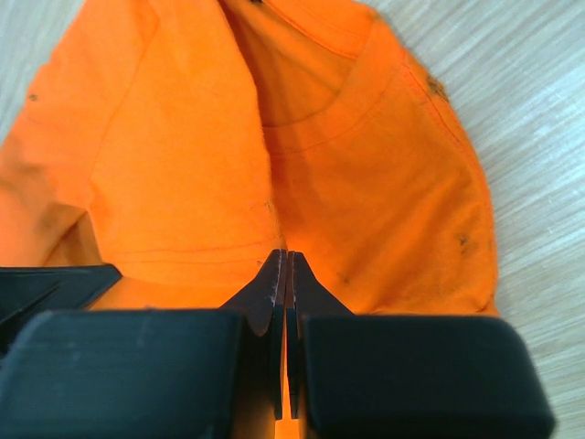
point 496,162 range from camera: 15.3 centimetres
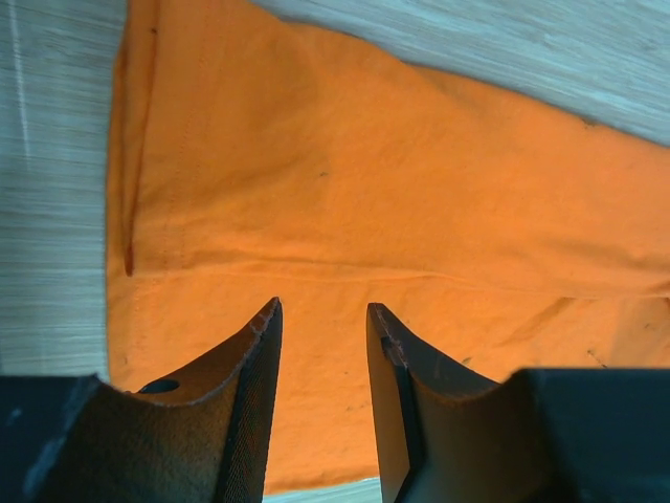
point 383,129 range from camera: 17.7 centimetres
